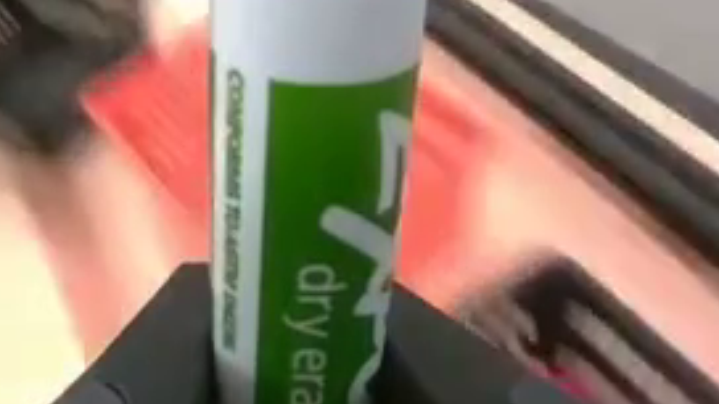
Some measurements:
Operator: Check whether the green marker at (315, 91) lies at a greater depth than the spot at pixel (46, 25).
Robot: no
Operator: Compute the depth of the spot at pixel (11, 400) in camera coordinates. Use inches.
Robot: 13.9 in
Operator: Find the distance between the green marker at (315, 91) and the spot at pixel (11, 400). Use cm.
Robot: 33.7 cm
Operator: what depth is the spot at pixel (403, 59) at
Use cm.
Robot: 6.5 cm
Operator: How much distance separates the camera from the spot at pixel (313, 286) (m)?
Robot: 0.071 m
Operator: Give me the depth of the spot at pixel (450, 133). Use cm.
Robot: 35.1 cm
